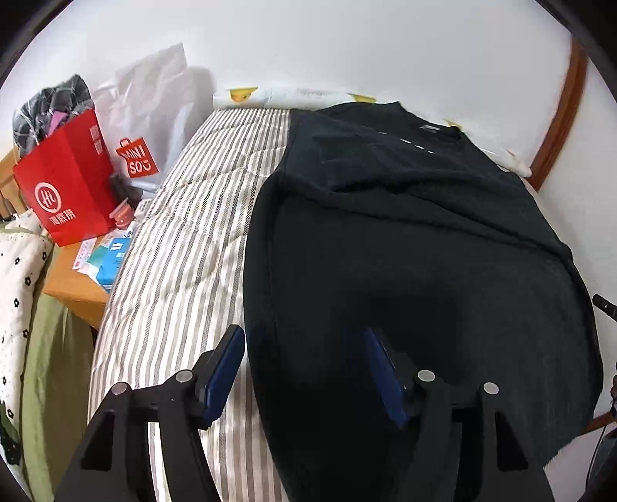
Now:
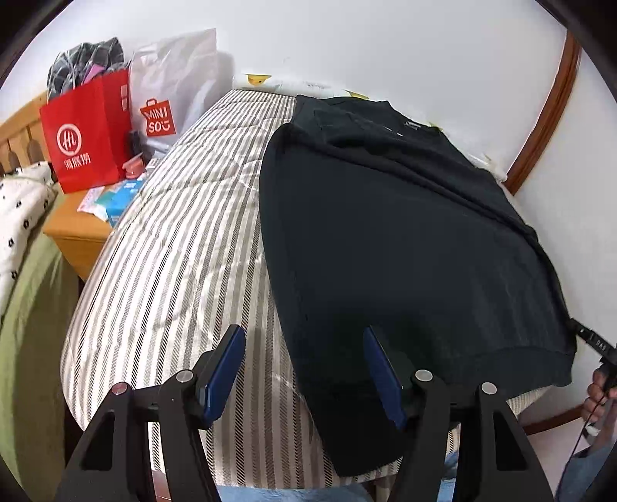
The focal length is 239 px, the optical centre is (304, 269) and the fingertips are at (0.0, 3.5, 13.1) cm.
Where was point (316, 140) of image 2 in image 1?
[318, 189]
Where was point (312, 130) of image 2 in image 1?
[311, 174]
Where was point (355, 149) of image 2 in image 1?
[370, 192]
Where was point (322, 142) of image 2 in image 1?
[326, 190]
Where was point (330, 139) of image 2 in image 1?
[337, 186]
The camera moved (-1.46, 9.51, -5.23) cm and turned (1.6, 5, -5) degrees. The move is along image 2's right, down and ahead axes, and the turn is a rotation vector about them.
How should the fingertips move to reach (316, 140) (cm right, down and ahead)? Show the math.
In image 1: (318, 189)
Lens distortion: too large to triangulate
Depth by eye ≈ 27.4 cm
Right of the camera ≈ 1.6 cm
Down from the camera ≈ -16.6 cm
From the fingertips = (right, down, depth) - fingertips = (1.6, -16.6, 27.4) - (0.0, 3.5, 13.1) = (1.6, -20.1, 14.3) cm
If I closed now, would that point be between the fingertips? no
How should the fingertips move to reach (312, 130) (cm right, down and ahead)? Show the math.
In image 1: (311, 174)
Lens distortion: too large to triangulate
Depth by eye ≈ 28.3 cm
Right of the camera ≈ 1.0 cm
Down from the camera ≈ -18.7 cm
From the fingertips = (right, down, depth) - fingertips = (1.0, -18.7, 28.3) - (0.0, 3.5, 13.1) = (1.0, -22.2, 15.2) cm
If I closed now, would that point be between the fingertips? no
